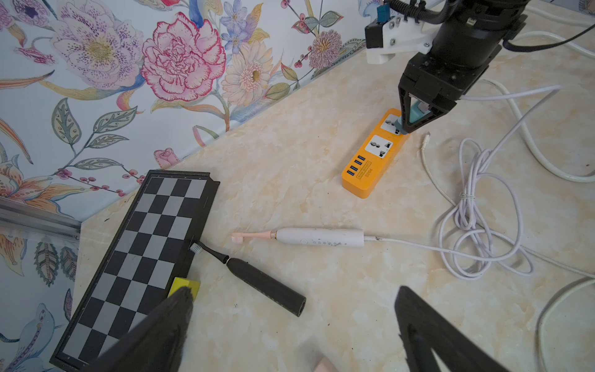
the orange power strip how wide
Use a full sentence.
Side to side, the width of the orange power strip is about 0.051 m.
The length of the orange power strip is what? Use a full sentence.
The estimate for the length of the orange power strip is 0.130 m.
